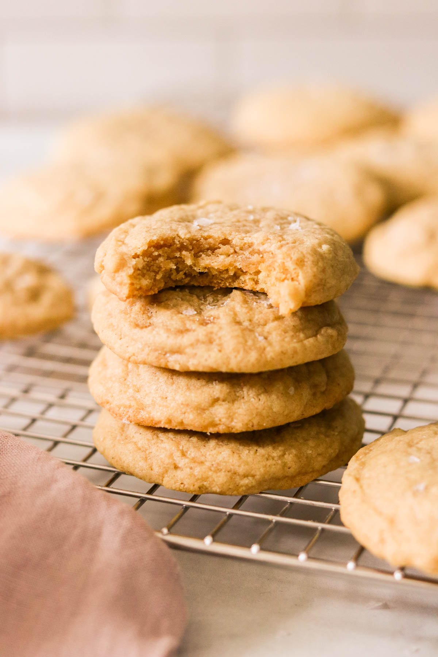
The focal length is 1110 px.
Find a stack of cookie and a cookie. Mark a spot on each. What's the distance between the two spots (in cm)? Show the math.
Stack of cookie: at (223, 350), depth ≈ 31.7 cm
Cookie: at (234, 453), depth ≈ 33.7 cm
Offset across the image ≈ 3.2 cm
Depth offset = 33.7 − 31.7 = 2.0 cm
Distance = √(offset across the image² + depth offset²) = √(3.2² + 2.0²) = 3.8 cm
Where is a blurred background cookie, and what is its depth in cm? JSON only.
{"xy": [299, 188], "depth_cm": 51.0}
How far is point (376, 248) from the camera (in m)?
0.487
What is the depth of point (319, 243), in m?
0.333
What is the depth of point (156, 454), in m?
0.339
